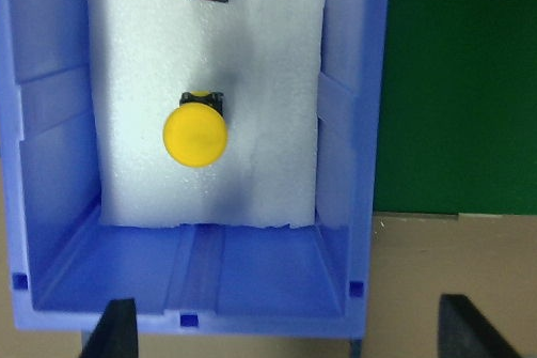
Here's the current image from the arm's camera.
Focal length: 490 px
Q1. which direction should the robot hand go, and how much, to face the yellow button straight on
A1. left by 43 mm and up by 41 mm

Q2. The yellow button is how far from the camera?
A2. 292 mm

